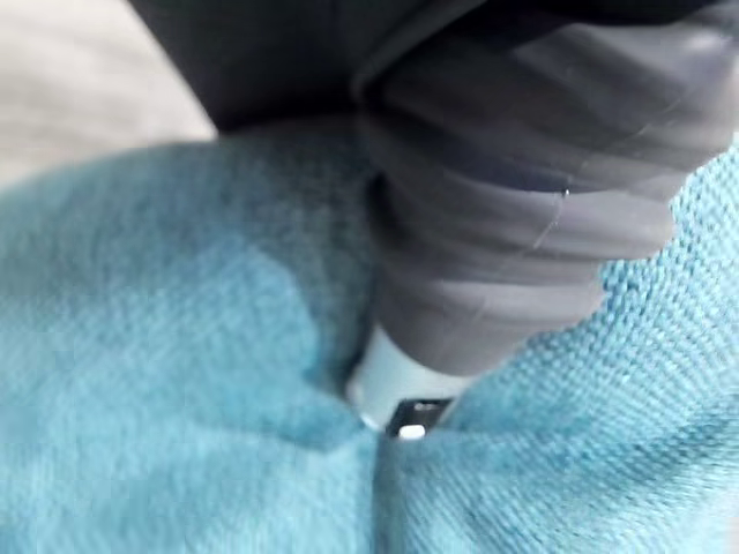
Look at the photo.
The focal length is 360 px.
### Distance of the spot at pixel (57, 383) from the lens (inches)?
3.4 inches

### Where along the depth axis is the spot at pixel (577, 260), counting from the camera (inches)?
2.4 inches

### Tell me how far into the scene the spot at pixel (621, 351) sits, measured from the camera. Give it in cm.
8.1 centimeters

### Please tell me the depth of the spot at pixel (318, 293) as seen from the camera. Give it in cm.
8.8 centimeters

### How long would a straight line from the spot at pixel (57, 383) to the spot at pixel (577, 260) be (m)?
0.116 meters

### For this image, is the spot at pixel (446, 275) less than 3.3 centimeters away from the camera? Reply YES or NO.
NO

